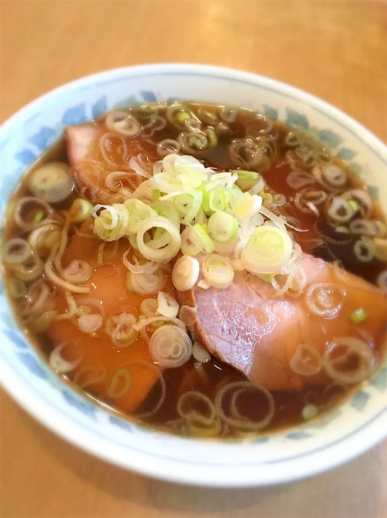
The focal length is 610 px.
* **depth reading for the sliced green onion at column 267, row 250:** 10.2 inches.
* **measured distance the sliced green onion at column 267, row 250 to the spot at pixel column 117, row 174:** 3.2 inches.
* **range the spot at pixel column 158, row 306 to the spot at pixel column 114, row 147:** 3.6 inches.
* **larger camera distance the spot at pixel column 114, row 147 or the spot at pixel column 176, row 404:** The spot at pixel column 114, row 147.
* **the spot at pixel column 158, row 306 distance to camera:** 10.1 inches.
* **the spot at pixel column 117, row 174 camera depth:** 11.4 inches.
